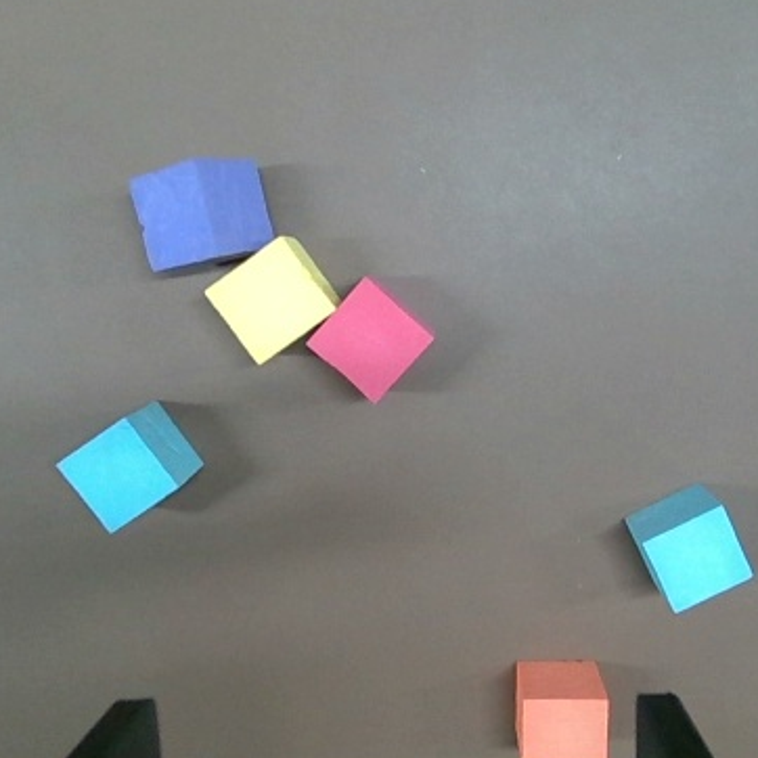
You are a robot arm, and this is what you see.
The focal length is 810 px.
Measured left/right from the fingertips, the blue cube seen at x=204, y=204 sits 0.139 m left.
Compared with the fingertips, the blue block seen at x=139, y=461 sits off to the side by 0.192 m left.
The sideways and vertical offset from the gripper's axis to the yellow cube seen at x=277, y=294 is 0.098 m left and 0.093 m up.
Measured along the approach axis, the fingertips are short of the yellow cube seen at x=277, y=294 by 0.369 m.
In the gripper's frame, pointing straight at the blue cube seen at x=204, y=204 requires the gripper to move up.
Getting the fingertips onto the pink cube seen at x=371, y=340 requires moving 0.039 m left, 0.063 m up and 0.377 m forward.
